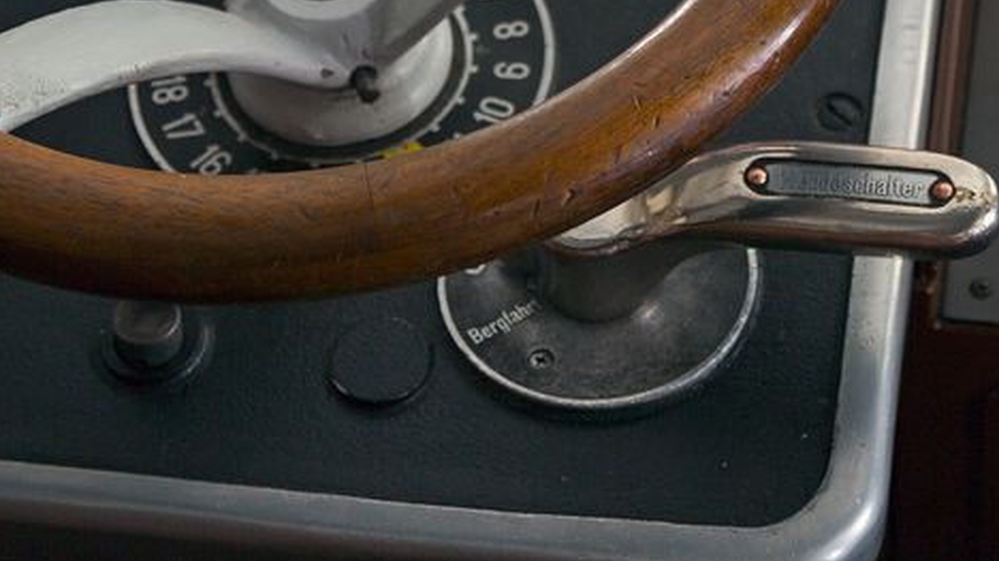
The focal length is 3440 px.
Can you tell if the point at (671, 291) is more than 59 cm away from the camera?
Yes
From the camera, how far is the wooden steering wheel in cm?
89.4 cm
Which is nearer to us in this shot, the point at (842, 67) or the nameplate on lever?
The nameplate on lever
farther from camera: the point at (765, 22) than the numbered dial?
No
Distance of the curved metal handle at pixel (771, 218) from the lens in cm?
104.6 cm
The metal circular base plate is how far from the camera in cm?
112.4 cm
